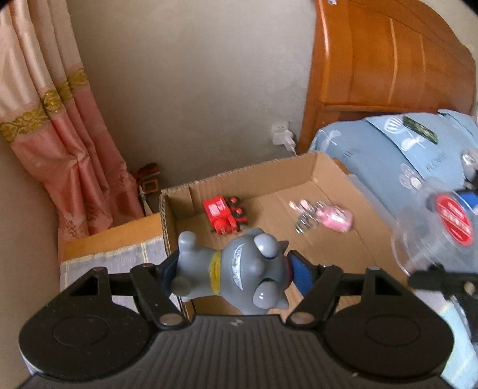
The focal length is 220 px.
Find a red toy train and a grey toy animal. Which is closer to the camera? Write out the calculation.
Red toy train: pixel (226, 216), depth ≈ 28.7 cm
Grey toy animal: pixel (251, 273), depth ≈ 11.0 cm
Depths: 11.0 < 28.7
Closer: grey toy animal
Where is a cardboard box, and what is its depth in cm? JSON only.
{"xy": [266, 187], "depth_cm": 34.0}
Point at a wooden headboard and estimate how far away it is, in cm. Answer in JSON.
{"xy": [382, 57], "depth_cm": 56.3}
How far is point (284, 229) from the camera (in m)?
0.307
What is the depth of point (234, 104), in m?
0.780
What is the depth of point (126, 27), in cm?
45.7
